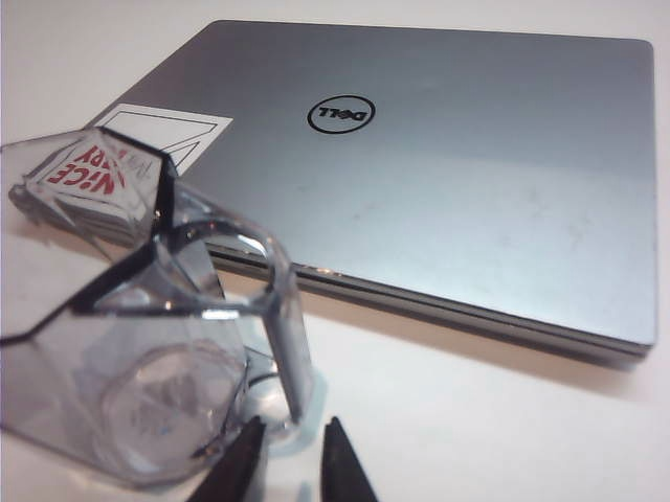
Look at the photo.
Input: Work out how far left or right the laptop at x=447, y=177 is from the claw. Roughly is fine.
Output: Just about 6 centimeters to the right.
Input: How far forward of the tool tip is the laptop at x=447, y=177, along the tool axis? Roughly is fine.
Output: Around 15 centimeters forward.
